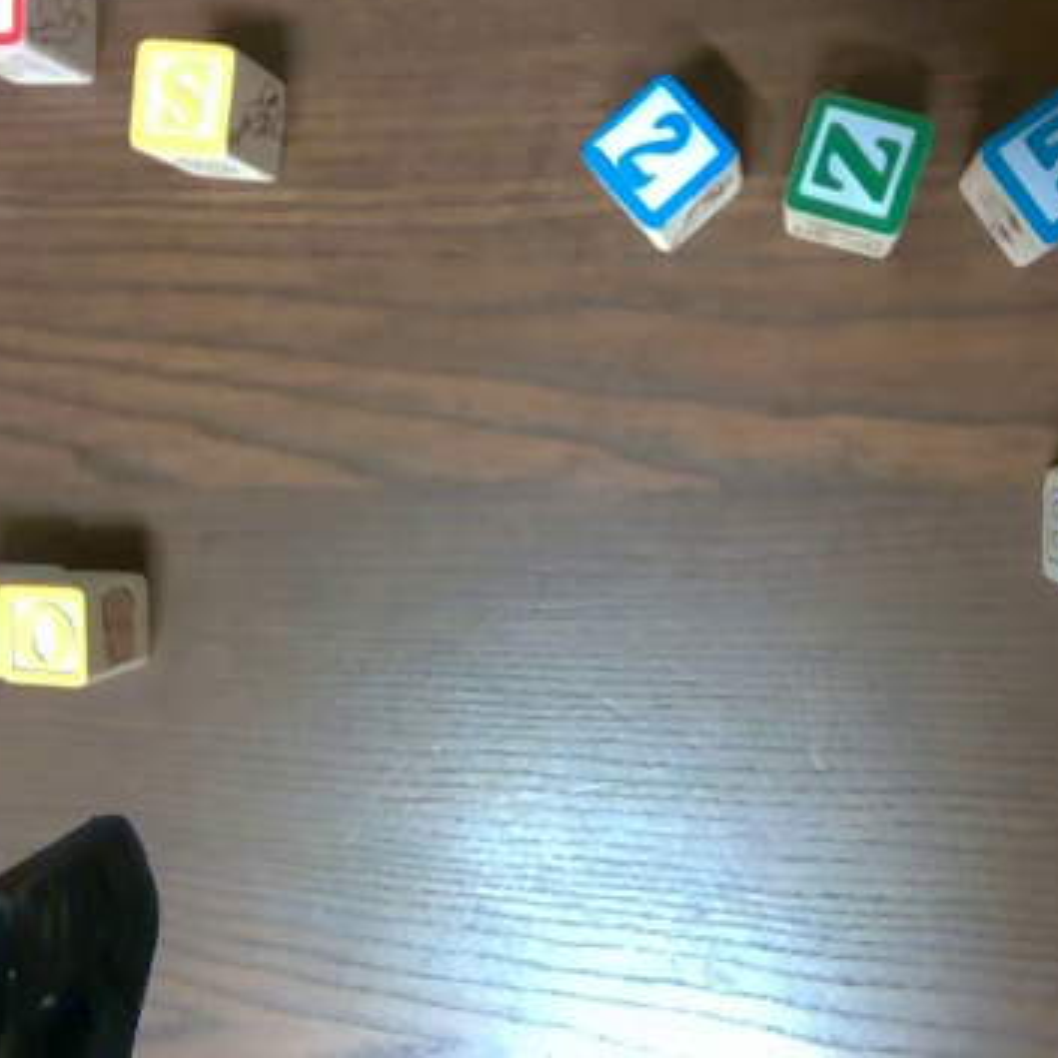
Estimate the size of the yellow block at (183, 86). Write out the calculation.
Actual span ~ 3.0 cm
Endpoints: (179, 153), (187, 42)
Apparent span = sqrt((187 - 179)**2 + (153 - 42)**2) = 111 px
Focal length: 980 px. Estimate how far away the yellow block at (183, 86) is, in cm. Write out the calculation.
Depth = focal length * actual span / apparent span = 980 * 3.0 / 111 = 26.5 cm
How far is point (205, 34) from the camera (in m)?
0.297
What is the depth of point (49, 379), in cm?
31.6
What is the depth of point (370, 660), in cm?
30.4
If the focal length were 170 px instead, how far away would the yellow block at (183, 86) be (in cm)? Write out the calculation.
Depth = focal length * actual span / apparent span = 170 * 3.0 / 111 = 4.6 cm
